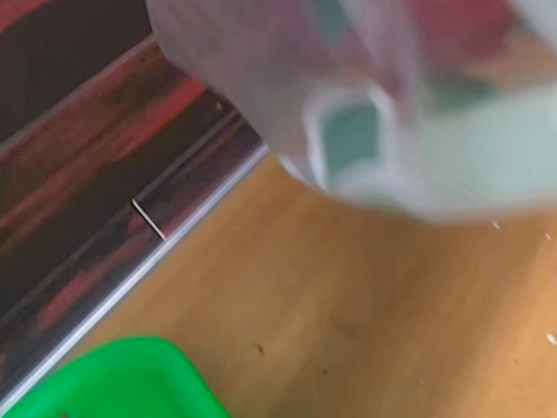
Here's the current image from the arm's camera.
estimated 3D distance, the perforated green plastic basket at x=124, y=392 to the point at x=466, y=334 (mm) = 221
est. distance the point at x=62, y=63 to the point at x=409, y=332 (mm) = 369
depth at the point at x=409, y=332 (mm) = 364
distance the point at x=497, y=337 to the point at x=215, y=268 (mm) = 279
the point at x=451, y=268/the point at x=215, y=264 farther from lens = point at x=215, y=264
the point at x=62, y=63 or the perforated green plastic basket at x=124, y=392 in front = perforated green plastic basket at x=124, y=392
